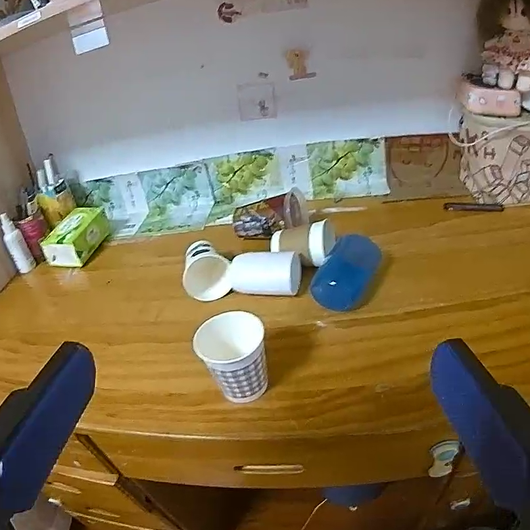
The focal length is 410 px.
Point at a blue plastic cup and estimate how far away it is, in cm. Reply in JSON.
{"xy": [346, 272], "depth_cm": 50.4}
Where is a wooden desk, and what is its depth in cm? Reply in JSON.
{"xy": [489, 289], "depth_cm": 48.8}
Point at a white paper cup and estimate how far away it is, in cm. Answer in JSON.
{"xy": [204, 275], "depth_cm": 57.1}
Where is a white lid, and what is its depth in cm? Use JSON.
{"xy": [325, 241], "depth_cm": 57.5}
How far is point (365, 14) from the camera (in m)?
0.644
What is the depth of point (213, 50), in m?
0.703
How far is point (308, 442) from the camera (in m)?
0.375
